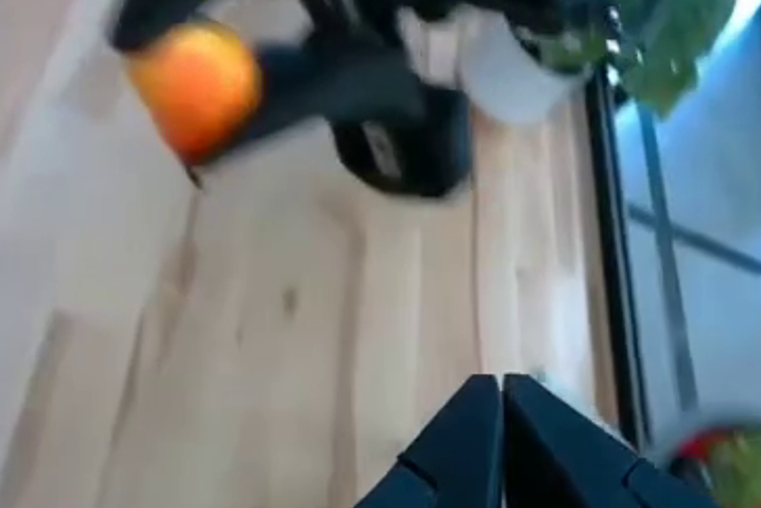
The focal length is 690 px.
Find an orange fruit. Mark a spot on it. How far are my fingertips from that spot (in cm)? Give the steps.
Where the fingertips would meet: pixel (517, 411), depth ≈ 10.9 cm
Orange fruit: pixel (195, 76), depth ≈ 16.6 cm
Forward = object depth − fingertip depth = 16.6 − 10.9 = 5.7 cm
Right of the fingertips ≈ -7.3 cm
Down from the fingertips ≈ -7.2 cm
Total distance = √(forward² + right² + down²) = √(5.7² + (-7.3)² + (-7.2)²) = 11.7 cm
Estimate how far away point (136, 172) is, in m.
0.414
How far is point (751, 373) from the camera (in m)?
2.135
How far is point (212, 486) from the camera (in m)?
0.366
